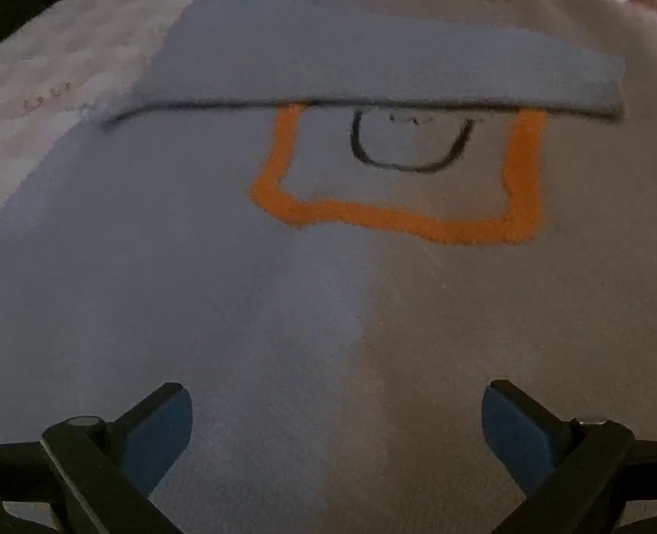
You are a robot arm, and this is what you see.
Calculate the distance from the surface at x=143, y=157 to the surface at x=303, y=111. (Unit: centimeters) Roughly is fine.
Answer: ~9 cm.
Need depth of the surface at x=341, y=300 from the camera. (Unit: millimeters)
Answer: ~208 mm.
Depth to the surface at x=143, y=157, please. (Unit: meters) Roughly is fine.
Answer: ~0.29 m.
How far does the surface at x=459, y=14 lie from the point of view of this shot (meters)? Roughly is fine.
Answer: ~0.38 m.
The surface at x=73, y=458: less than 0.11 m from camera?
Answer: Yep.
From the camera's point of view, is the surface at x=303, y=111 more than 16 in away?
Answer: Nope.
